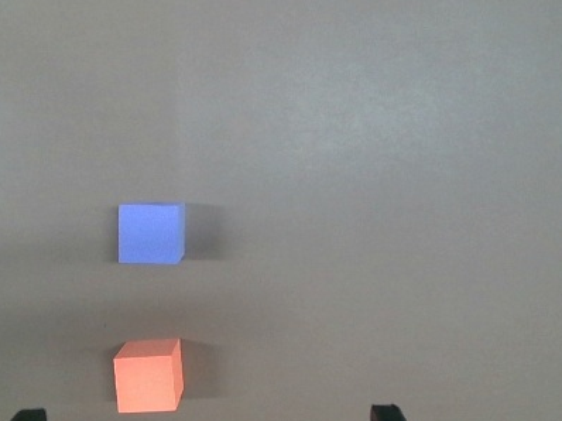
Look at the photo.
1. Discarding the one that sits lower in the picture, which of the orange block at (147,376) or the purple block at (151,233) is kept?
the purple block
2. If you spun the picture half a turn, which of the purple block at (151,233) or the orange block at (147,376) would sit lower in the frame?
the purple block
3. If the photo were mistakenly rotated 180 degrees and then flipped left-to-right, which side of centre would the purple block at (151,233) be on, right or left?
left
